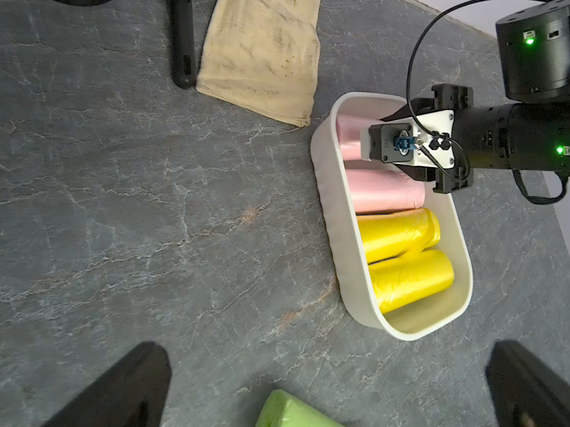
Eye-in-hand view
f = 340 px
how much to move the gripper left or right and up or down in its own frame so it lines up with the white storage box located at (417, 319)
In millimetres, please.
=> 101 right, 208 down
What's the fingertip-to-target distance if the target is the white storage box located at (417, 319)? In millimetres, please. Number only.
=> 299
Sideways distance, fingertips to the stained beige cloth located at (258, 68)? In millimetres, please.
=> 71 left
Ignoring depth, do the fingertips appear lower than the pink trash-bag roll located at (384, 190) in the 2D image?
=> Yes.
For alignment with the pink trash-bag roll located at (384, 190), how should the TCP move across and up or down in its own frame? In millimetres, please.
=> 71 right, 107 down
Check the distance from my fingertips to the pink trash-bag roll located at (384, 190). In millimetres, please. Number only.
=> 298
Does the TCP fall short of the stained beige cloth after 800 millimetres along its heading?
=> No.
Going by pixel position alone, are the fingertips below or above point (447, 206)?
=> Below.
